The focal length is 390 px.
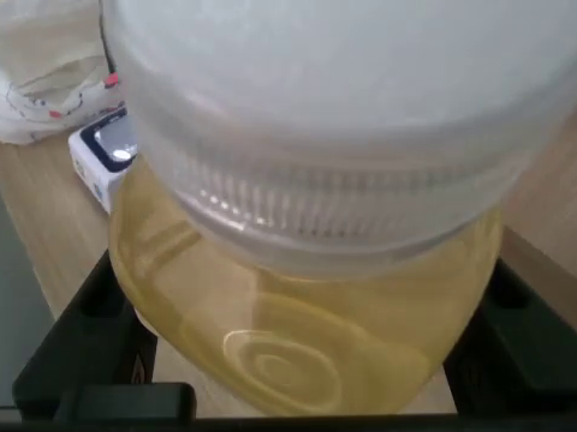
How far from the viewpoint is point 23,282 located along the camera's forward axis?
110.8cm

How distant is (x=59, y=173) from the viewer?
45.3 cm

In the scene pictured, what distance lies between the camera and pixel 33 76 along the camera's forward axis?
0.541 meters

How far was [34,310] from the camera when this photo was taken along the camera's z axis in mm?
1057

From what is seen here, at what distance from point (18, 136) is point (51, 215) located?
5.23 inches

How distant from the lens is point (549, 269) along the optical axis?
0.468 m

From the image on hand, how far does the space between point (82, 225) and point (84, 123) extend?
0.531 feet

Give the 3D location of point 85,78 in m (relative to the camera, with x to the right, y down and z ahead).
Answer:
(-0.302, -0.206, 0.562)

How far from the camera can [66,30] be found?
22.39 inches

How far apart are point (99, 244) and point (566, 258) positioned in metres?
0.503

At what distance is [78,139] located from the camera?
41.4 cm

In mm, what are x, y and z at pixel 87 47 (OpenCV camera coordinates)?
(-317, -266, 593)

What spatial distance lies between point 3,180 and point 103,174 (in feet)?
0.514

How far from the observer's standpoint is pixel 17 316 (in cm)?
104.1
